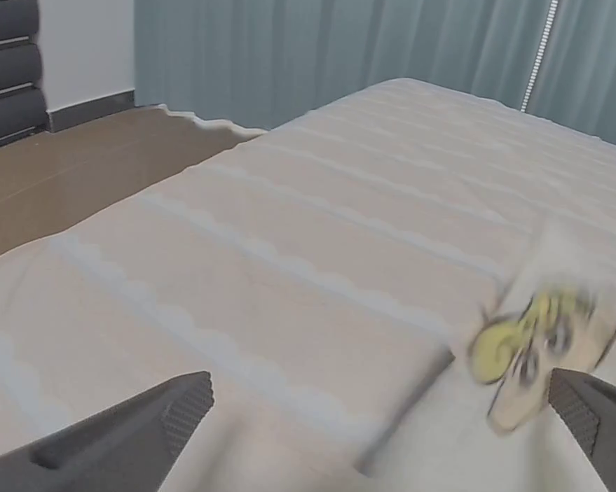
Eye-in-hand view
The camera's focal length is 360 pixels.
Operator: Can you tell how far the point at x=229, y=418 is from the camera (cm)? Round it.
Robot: 15 cm.
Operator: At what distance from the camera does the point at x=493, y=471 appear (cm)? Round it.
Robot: 13 cm.
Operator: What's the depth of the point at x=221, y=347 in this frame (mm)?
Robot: 178 mm.
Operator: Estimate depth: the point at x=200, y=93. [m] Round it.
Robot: 1.52 m.
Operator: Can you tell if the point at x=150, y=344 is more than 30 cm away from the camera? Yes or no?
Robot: No.
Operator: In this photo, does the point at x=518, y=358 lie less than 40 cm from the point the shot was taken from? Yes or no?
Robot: Yes.
